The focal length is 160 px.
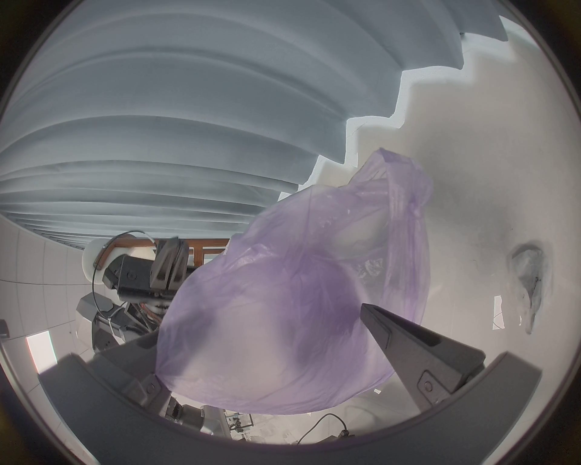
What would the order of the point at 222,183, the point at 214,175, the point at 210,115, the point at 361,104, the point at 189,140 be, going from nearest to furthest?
the point at 210,115
the point at 361,104
the point at 189,140
the point at 214,175
the point at 222,183

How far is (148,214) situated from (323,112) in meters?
0.98

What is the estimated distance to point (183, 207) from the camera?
0.67m

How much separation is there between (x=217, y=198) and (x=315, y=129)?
0.48 m

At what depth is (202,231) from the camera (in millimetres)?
1084

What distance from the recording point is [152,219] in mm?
763

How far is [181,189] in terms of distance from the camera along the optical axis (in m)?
0.53

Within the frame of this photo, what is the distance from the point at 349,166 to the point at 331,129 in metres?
0.12

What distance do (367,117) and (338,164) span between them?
0.17 metres

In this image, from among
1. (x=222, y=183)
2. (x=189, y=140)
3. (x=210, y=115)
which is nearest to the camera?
(x=210, y=115)

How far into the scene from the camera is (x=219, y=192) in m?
0.61

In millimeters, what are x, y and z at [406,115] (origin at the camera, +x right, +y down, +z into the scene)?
(267, -271, 252)

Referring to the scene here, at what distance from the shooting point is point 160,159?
33.9cm

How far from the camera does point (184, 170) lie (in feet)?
1.32

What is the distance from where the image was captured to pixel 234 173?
1.541ft

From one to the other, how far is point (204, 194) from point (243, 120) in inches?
16.40

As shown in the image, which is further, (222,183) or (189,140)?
(222,183)

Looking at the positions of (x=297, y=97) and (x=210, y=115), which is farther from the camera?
(x=297, y=97)

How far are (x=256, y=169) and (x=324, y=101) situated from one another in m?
0.28

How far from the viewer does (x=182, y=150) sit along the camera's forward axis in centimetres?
34.7

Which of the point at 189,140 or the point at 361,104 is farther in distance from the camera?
the point at 189,140

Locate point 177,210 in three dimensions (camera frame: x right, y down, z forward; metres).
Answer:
(-0.623, -0.130, 0.750)

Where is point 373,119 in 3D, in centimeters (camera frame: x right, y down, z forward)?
(22.3, -30.5, 33.0)
